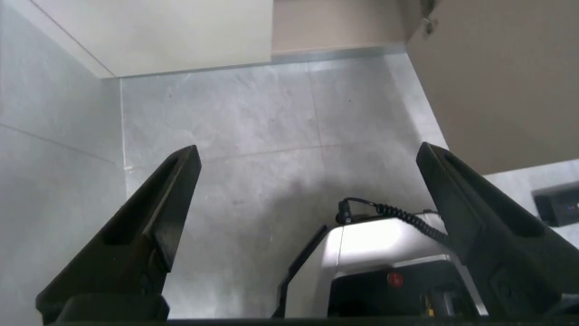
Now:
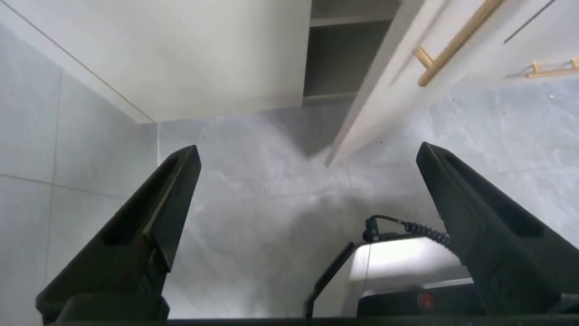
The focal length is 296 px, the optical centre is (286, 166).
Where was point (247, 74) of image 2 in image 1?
[212, 19]
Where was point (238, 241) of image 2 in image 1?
[209, 200]
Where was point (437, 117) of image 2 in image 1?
[403, 76]
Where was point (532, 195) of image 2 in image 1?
hidden
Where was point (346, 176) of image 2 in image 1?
[315, 133]
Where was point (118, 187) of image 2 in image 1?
[79, 141]
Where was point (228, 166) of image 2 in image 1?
[196, 125]
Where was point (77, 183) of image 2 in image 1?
[30, 128]
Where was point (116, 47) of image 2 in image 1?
out of view
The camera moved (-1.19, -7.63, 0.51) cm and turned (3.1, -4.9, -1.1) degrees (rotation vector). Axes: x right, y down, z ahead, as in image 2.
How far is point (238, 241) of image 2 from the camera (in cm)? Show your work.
In image 1: (209, 200)
Lens distortion: small
With the camera's turn undone = (209, 200) rotated by (-3.1, 4.9, 1.1) degrees = (234, 214)
Disparity in y = 214 - 241 = -27 px
Pixels from centre = 214 - 166 = 48 px
Depth = (focal length * move down - pixels from centre * move ahead) / disparity = (296 * (-7.63) - 48 * 0.51) / (-27) = (-2258.48 - 24.48) / (-27) = -2282.96 / (-27) = 84.6 cm
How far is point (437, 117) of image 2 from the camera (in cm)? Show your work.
In image 1: (403, 76)
Lens distortion: small
With the camera's turn undone = (403, 76) rotated by (-3.1, 4.9, 1.1) degrees = (433, 93)
Disparity in y = 93 - 117 = -24 px
Pixels from centre = 93 - 166 = -73 px
Depth = (focal length * move down - pixels from centre * move ahead) / disparity = (296 * (-7.63) - (-73) * 0.51) / (-24) = (-2258.48 - (-37.23)) / (-24) = -2221.25 / (-24) = 92.6 cm
